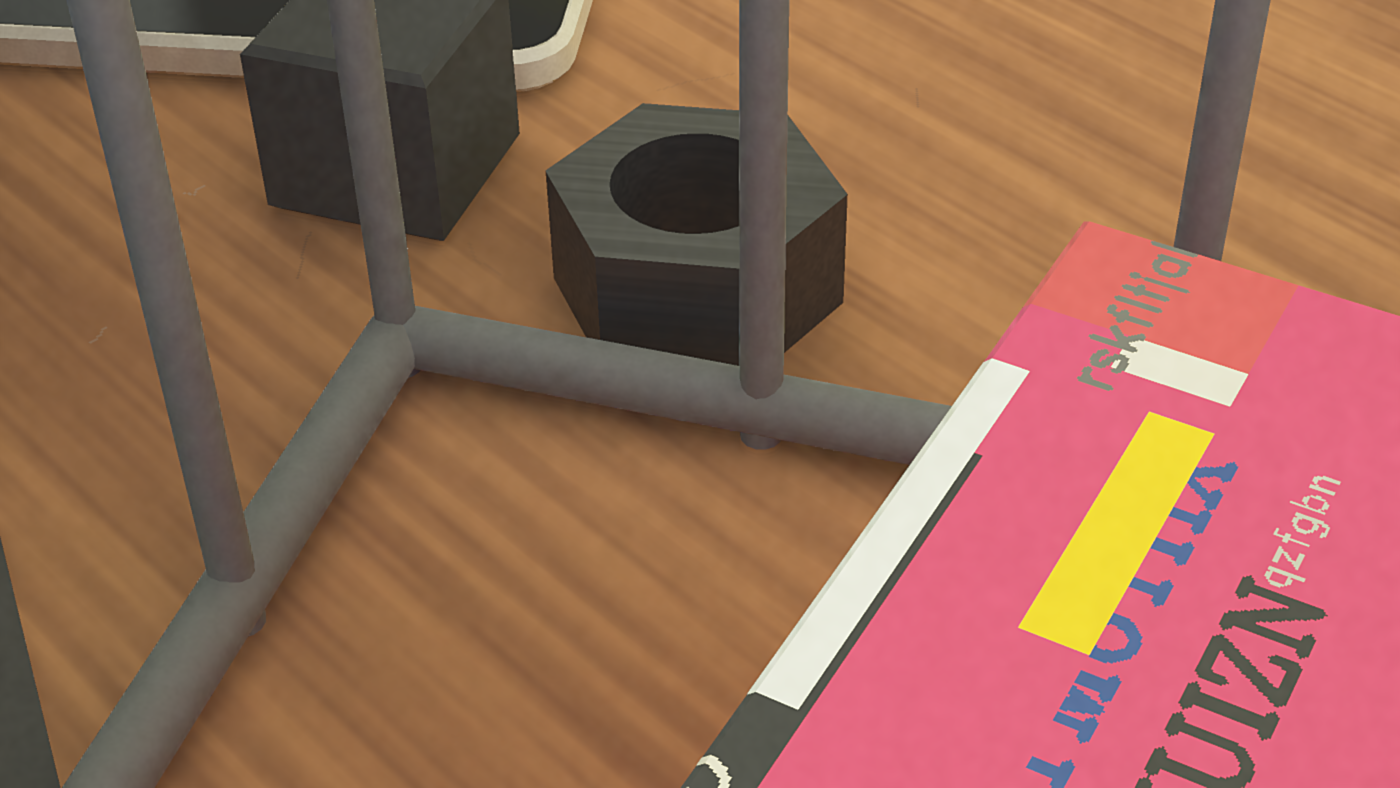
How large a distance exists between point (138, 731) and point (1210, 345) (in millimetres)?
130

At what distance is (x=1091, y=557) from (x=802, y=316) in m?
0.136

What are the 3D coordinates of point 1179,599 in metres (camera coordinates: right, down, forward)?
(0.039, 0.017, 0.170)

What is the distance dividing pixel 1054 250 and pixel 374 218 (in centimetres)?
10.7

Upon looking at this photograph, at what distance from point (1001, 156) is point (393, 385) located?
0.367ft

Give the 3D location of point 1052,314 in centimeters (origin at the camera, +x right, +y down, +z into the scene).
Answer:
(3.3, -0.7, 19.8)

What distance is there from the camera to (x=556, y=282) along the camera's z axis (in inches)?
12.60

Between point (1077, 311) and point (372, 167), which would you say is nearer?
point (1077, 311)

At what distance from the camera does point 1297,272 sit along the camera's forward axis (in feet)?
1.051

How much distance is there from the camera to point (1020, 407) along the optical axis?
7.41 inches

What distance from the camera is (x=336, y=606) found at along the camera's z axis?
0.271 m

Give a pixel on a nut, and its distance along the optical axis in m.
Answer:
[684, 194], 0.322 m

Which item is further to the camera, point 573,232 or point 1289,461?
point 573,232

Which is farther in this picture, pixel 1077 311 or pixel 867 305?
pixel 867 305

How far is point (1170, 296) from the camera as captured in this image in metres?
0.200

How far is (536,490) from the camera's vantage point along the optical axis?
287 millimetres

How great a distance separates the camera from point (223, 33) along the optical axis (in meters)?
0.360

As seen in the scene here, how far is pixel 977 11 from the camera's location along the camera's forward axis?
0.378 m
